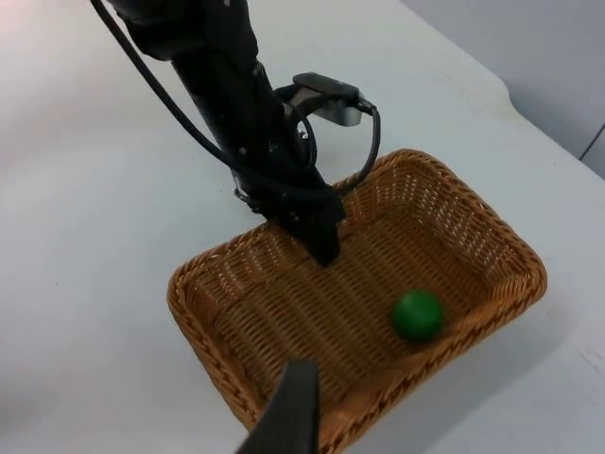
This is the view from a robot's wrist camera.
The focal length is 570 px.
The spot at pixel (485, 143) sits 26.8 in from the camera.
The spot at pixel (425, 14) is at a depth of 31.5 in.
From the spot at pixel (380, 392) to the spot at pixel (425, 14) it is 22.5 in.
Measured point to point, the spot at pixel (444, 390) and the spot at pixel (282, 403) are 17.4 in apart.
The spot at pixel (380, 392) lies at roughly 17.3 in from the camera.
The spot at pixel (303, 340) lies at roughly 20.1 in from the camera.
